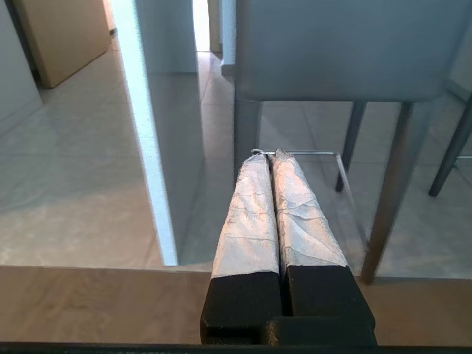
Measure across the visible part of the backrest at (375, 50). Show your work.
Physical size ≈ 37.5 cm
Opposite edges: (236, 50), (457, 50)
Size in the image = 457 − 236 = 221 px
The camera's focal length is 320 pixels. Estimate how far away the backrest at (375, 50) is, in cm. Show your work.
Distance from the camera = focal length × physical size / size in the image = 320 × 37.5 / 221 = 54.3 cm
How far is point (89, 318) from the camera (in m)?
0.820
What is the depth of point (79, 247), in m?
1.014
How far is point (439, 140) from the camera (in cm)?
160.6
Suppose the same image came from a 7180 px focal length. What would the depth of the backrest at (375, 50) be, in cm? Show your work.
Distance from the camera = focal length × physical size / size in the image = 7180 × 37.5 / 221 = 1218.3 cm
